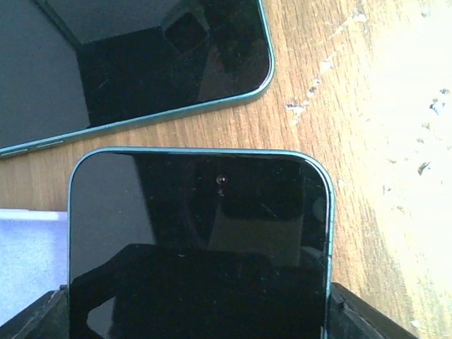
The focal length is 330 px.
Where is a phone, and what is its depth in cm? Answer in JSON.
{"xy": [201, 248], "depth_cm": 8.5}
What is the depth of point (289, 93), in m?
0.117
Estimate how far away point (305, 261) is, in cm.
8.1
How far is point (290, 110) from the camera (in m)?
0.116
